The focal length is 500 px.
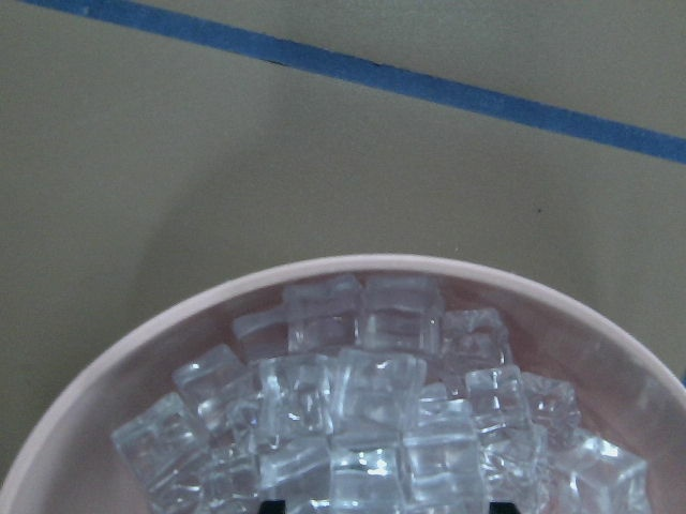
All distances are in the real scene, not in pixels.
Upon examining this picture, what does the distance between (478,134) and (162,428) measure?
16.5 cm

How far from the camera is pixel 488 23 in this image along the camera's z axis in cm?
20.1

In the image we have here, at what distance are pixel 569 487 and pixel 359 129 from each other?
6.02 inches

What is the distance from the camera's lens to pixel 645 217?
21.3 cm

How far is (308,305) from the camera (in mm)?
153

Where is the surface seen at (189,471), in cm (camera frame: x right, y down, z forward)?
(-5.3, 7.4, 17.0)

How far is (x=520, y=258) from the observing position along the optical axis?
0.214 meters

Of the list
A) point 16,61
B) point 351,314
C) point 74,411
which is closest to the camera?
point 74,411

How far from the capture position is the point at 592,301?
217mm

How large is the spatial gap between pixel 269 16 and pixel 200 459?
0.170 m

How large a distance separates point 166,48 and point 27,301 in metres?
0.122

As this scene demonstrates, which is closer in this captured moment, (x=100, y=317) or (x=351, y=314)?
(x=351, y=314)

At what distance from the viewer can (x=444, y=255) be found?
0.700ft

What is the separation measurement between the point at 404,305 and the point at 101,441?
0.104m

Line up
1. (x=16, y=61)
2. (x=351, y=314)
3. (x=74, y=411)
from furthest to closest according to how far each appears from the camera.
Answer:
(x=16, y=61) → (x=351, y=314) → (x=74, y=411)

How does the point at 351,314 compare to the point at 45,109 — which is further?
the point at 45,109

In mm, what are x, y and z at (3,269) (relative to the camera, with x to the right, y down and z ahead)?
(-145, 6, 210)

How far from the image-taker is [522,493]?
167 millimetres

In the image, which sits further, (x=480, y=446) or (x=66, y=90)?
(x=66, y=90)

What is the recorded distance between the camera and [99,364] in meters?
0.115

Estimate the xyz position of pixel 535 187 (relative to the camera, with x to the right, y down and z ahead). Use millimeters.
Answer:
(81, -29, 210)

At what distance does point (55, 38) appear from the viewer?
7.81 inches
